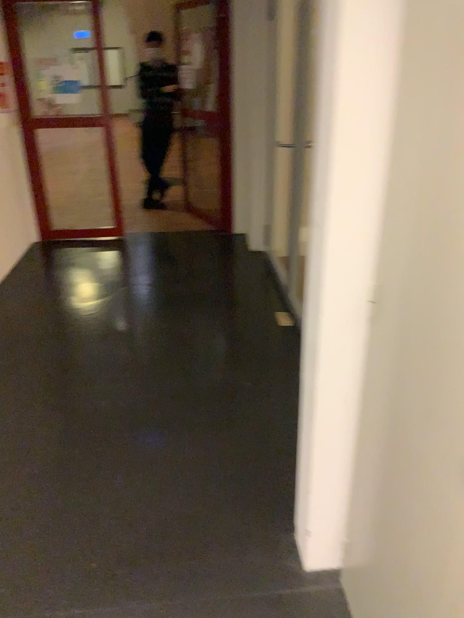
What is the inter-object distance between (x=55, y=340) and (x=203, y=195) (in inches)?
94.5

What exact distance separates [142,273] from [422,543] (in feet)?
11.2

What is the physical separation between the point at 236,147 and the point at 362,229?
388 centimetres

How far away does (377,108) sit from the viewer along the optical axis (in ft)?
3.28

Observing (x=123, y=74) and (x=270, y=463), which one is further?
(x=123, y=74)

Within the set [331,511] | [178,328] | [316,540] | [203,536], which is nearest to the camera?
[331,511]

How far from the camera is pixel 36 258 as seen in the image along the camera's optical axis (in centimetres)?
447

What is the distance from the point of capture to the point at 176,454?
7.04 ft

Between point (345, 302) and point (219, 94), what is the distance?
3.77 m

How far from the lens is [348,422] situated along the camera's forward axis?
1.29 metres

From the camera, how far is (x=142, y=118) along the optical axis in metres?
4.55

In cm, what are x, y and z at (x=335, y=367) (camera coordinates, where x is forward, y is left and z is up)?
(127, -26, -16)

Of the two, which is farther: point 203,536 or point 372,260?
point 203,536

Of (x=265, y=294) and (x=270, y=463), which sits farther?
(x=265, y=294)

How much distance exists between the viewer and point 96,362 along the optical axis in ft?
9.43

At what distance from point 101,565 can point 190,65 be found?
13.6ft

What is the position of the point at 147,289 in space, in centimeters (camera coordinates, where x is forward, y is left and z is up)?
(383, 62, 9)

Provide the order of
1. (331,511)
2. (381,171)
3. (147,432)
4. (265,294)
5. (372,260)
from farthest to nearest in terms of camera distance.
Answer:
(265,294), (147,432), (331,511), (372,260), (381,171)

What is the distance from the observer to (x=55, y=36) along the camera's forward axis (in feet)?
14.0

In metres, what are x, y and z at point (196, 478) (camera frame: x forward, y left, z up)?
(2.01, 0.14, -0.69)

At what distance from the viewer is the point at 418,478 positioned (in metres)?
0.97

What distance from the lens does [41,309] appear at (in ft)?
11.6

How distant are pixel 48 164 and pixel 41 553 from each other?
373cm
